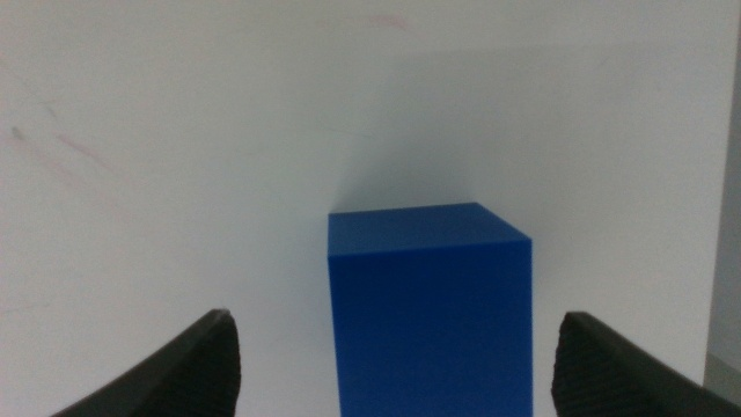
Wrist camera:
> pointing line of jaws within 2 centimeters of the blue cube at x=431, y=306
Yes.
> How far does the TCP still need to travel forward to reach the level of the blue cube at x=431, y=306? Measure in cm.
1.3 centimeters.
